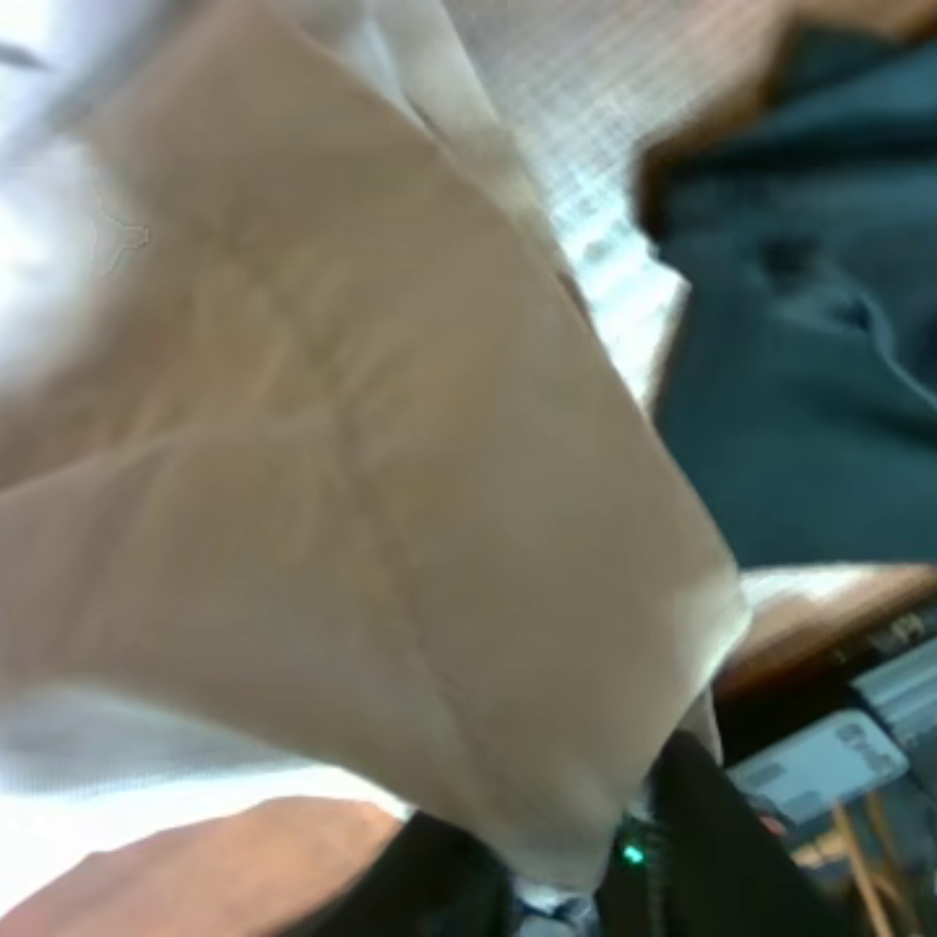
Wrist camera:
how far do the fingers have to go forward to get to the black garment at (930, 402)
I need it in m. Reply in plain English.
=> Along where the gripper points, the separation between its tips and the black garment at (930, 402) is 0.126 m.
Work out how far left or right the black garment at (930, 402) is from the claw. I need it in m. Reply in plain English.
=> The arm's lateral step to align the jaws with the black garment at (930, 402) is 0.086 m right.
